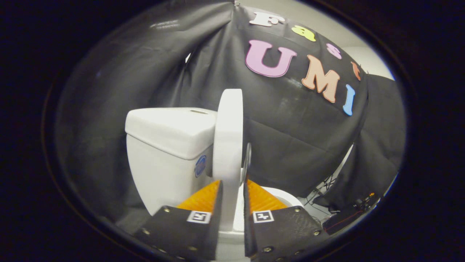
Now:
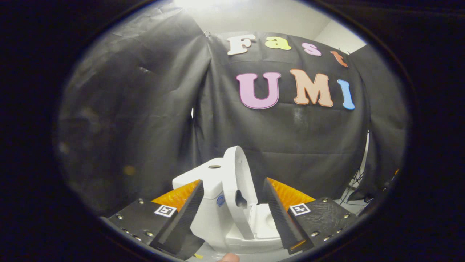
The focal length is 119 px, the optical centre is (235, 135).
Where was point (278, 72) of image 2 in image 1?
[295, 52]
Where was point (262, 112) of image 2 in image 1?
[264, 79]
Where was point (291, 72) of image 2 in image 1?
[308, 57]
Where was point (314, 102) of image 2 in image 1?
[319, 90]
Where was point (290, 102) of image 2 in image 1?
[296, 81]
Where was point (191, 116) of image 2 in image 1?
[185, 61]
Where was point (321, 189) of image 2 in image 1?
[295, 183]
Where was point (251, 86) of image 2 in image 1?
[262, 52]
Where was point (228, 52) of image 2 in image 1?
[250, 21]
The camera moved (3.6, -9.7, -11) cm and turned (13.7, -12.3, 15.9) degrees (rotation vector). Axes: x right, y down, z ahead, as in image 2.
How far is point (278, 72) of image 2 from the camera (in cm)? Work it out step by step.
In image 1: (295, 52)
Lens distortion: too large to triangulate
Estimated depth ≈ 72.2 cm
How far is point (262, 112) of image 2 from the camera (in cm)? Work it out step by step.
In image 1: (264, 79)
Lens distortion: too large to triangulate
Estimated depth ≈ 76.5 cm
